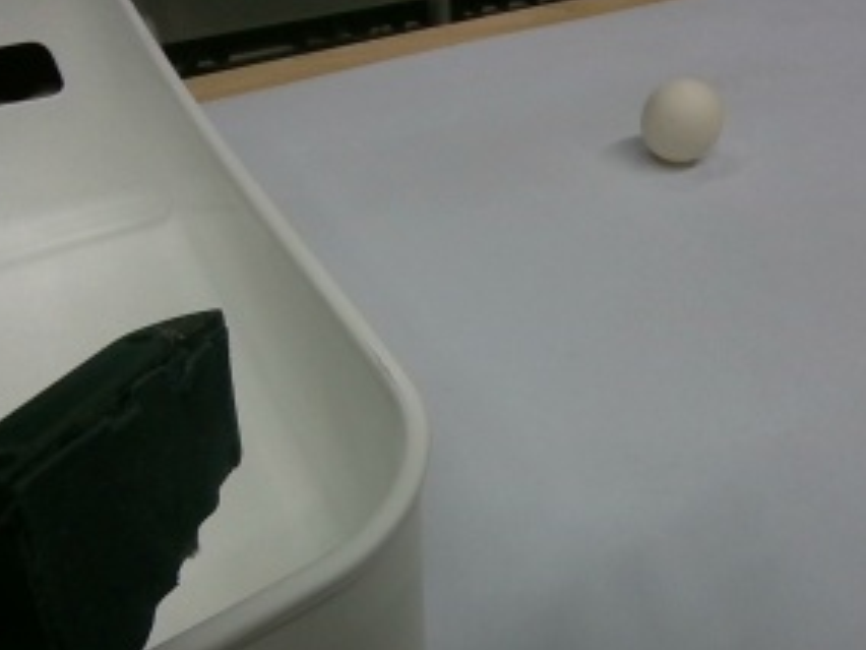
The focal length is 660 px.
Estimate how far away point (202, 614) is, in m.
0.163
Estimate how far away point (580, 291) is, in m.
0.260
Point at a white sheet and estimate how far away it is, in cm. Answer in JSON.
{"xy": [644, 318], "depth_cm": 24.8}
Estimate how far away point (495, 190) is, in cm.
31.6
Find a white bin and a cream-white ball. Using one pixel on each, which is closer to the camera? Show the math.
White bin: pixel (65, 221), depth: about 28.3 cm
Cream-white ball: pixel (681, 123), depth: about 31.6 cm
Compare the depths: 28.3 < 31.6
Closer: white bin
